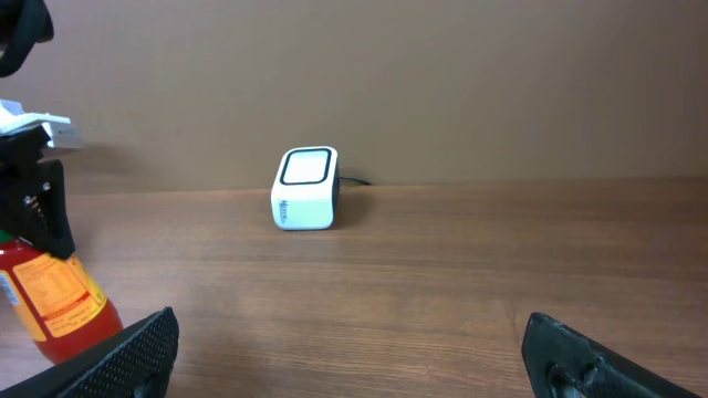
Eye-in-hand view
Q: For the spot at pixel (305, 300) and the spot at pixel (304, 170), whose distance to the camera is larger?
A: spot at pixel (304, 170)
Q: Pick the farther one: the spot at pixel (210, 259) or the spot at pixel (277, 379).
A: spot at pixel (210, 259)
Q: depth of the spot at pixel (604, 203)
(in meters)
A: 0.505
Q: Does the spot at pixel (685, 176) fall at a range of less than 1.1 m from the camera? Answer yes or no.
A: yes
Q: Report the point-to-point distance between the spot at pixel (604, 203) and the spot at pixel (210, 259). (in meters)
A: 0.553
